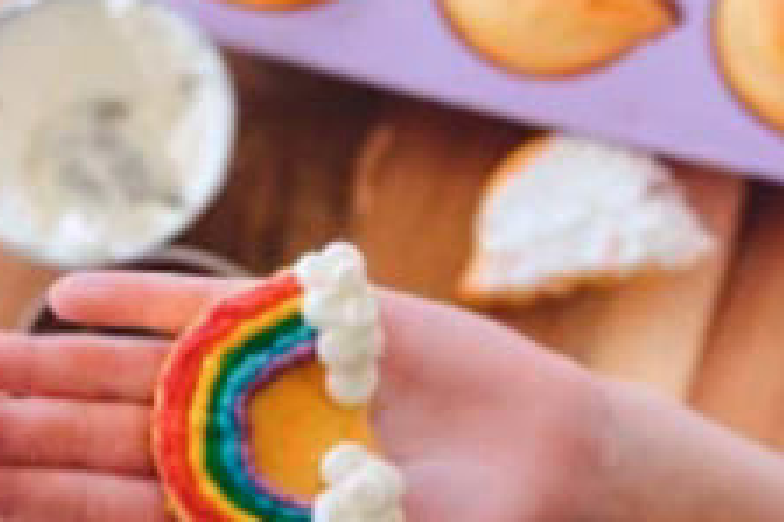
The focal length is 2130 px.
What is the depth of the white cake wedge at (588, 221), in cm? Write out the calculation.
Edges: (458, 292), (716, 235)
Real size ≈ 10.1 cm
Size in the image = √((716 − 458)² + (292 − 235)²) = 264 px
Distance from the camera = focal length × real size ÷ size in the image = 2130 × 10.1 ÷ 264 = 81.5 cm
